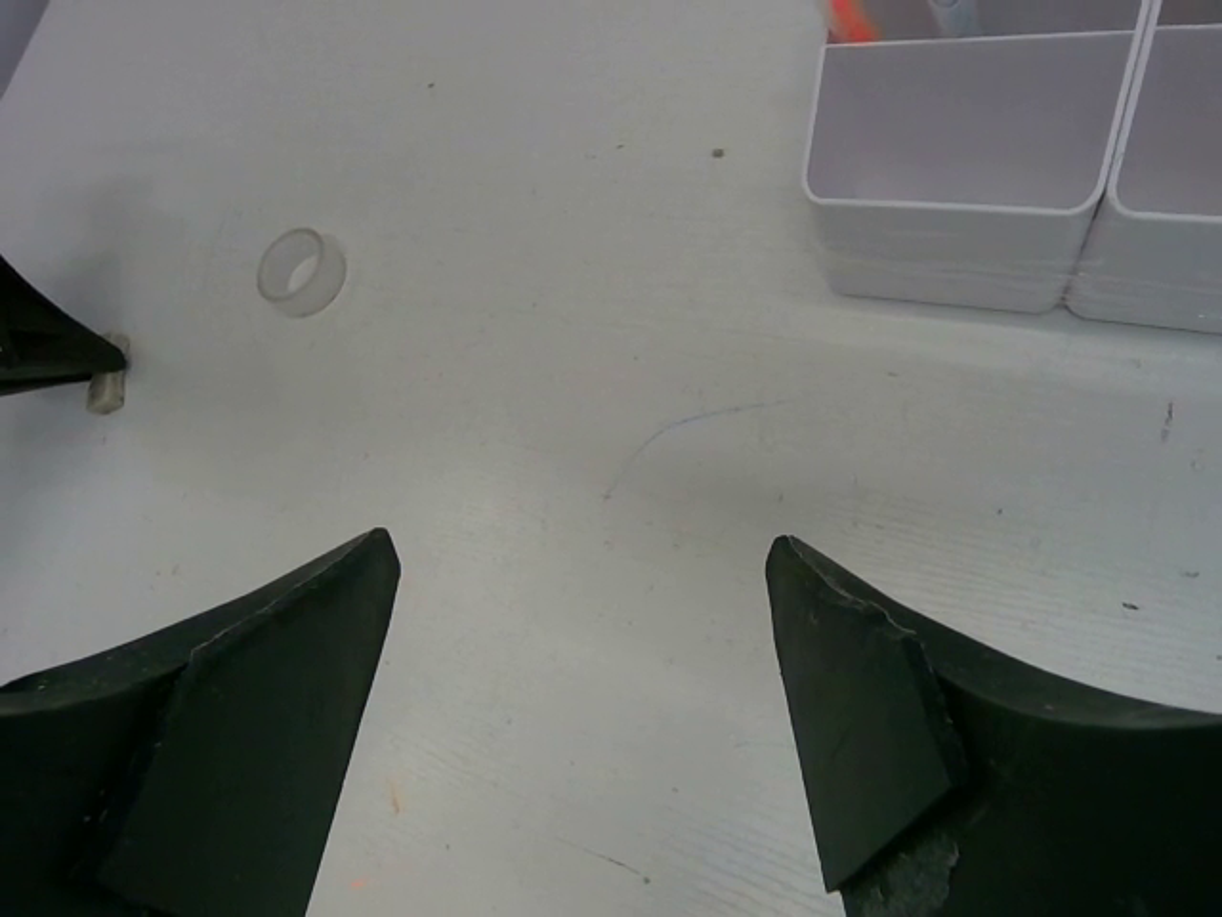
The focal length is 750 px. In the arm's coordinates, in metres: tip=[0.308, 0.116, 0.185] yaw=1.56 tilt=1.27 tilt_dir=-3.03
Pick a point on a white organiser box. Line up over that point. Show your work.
White organiser box: at (1152, 258)
Going straight down, the gripper lands at: (753, 651)
Offset right in the image ≈ 0.148 m
Offset up in the image ≈ 0.112 m
Image right, in the arm's axes = (cos(yaw), sin(yaw)) = (cos(1.56), sin(1.56)) = (0.011, 1.000)
Image up, in the arm's axes = (-sin(yaw), cos(yaw)) = (-1.000, 0.011)
Move = offset right × image right + offset up × image up = 0.148 × (0.011, 1.000) + 0.112 × (-1.000, 0.011) = (-0.110, 0.149) m
New position = tip + move = (0.308, 0.116) + (-0.110, 0.149) = (0.198, 0.265) m
Distance to move = √((-0.110)² + 0.149²) = 0.185 m
Lined up before moving (within 0.02 m)? 0.185 ≥ 0.02, so no
